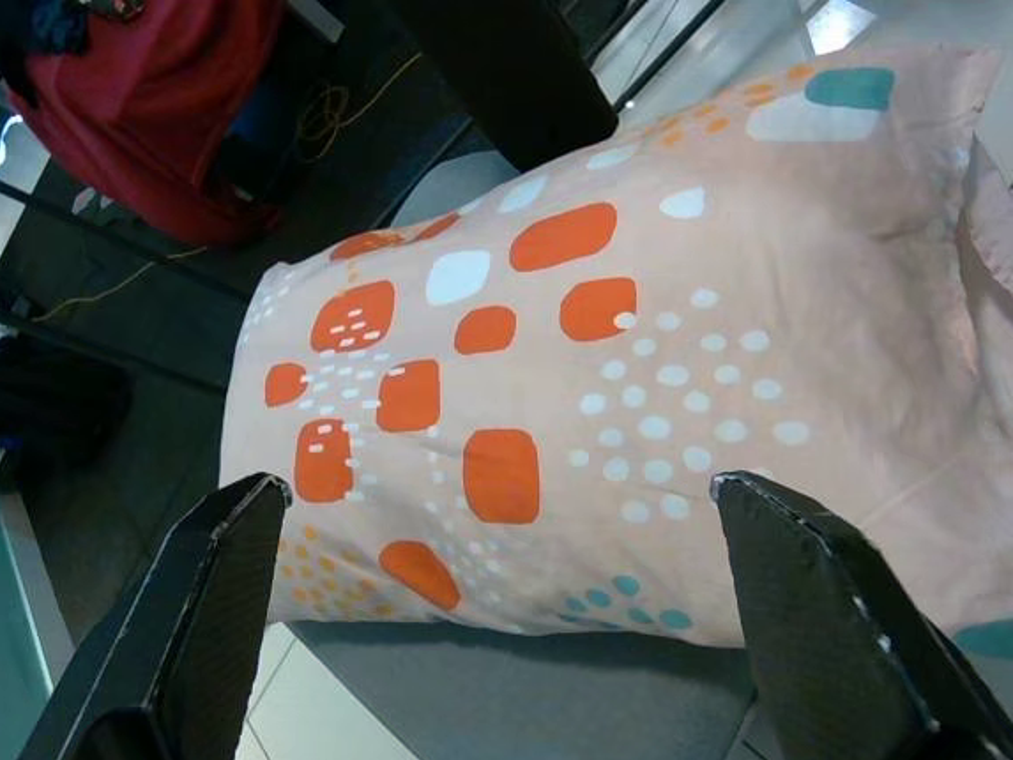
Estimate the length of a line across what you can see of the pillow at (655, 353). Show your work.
Actual size ≈ 60.3 cm
Edge pixels: (235, 372), (976, 340)
Size in the image = √((976 − 235)² + (372 − 340)²) = 742 px
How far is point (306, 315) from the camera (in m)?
0.678
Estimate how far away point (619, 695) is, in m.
0.550
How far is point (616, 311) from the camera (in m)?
0.459
